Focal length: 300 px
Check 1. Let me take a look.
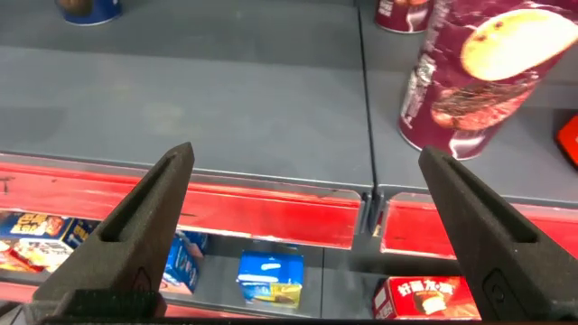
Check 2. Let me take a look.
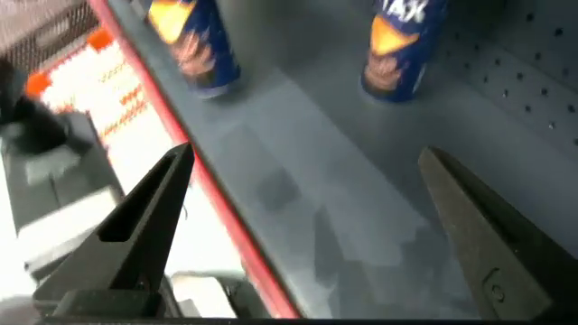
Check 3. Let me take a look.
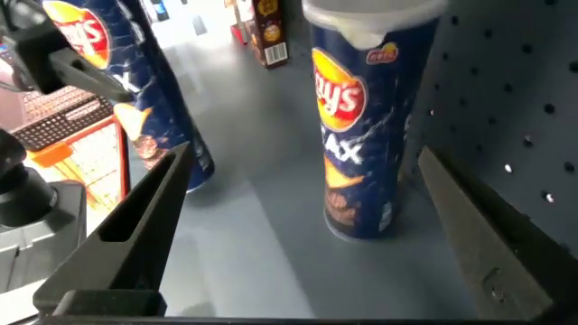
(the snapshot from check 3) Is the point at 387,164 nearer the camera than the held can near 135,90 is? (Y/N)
Y

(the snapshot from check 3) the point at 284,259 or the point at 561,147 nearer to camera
point at 561,147

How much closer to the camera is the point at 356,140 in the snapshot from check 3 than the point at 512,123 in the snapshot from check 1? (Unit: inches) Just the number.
1.7

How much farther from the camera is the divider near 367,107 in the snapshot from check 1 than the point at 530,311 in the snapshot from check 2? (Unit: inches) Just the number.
6.6

